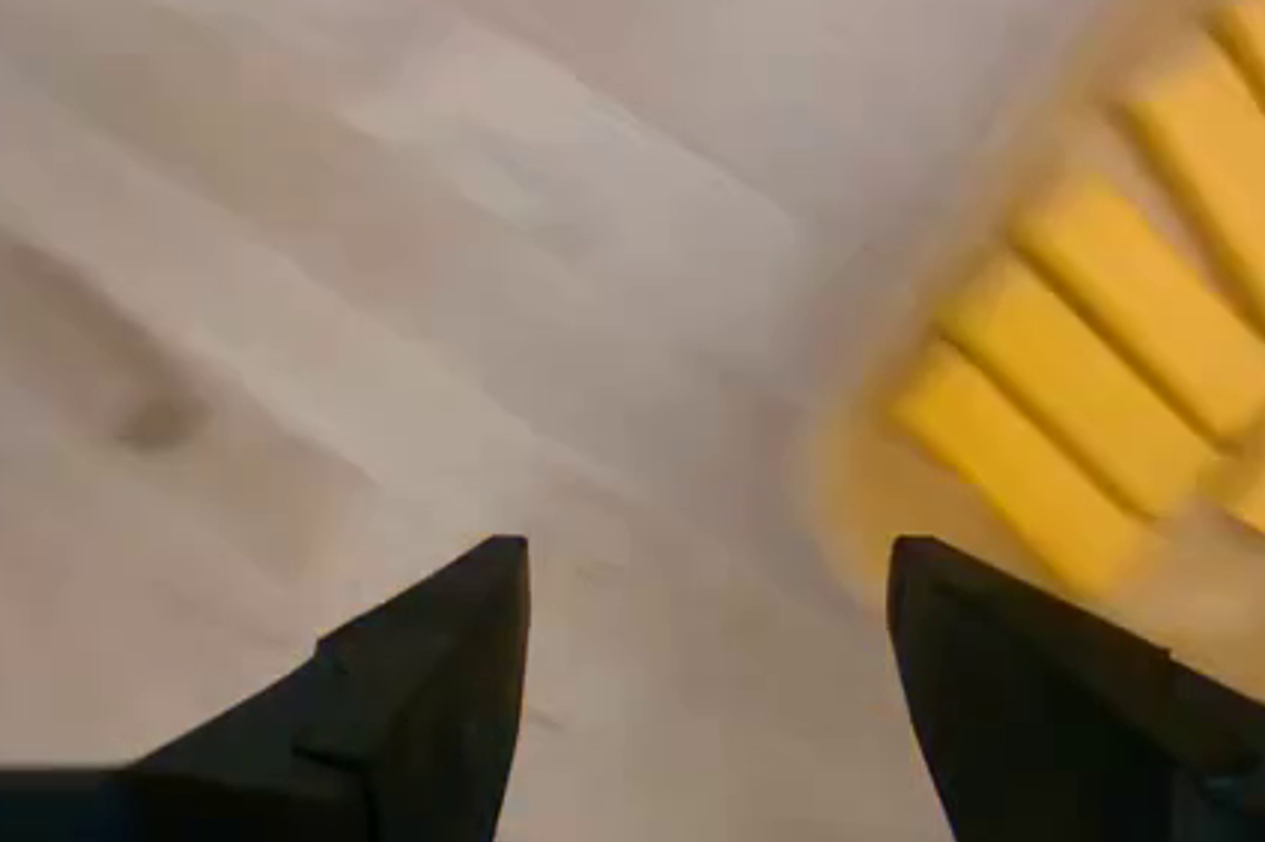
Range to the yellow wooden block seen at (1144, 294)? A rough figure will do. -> 25 centimeters
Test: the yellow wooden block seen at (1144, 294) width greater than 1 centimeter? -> Yes
